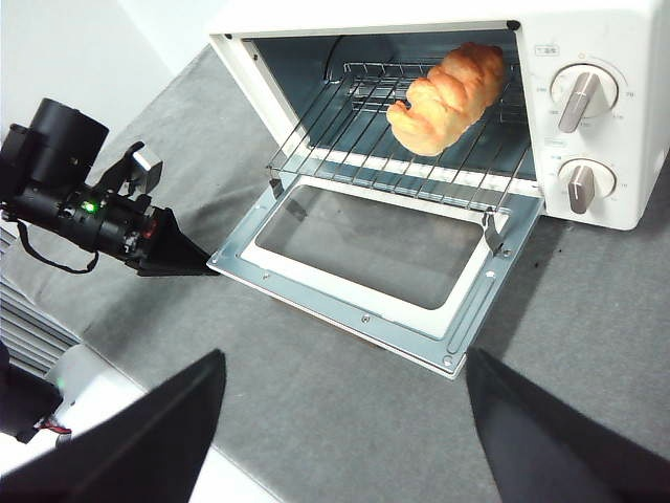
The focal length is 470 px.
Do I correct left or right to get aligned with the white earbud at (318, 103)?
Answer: No white earbud in view, so I can't say.
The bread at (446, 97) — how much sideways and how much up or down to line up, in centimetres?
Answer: It needs 8.1 centimetres to the right and 4.9 centimetres up.
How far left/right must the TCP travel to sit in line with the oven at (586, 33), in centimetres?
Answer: Should be 12.5 centimetres to the right.
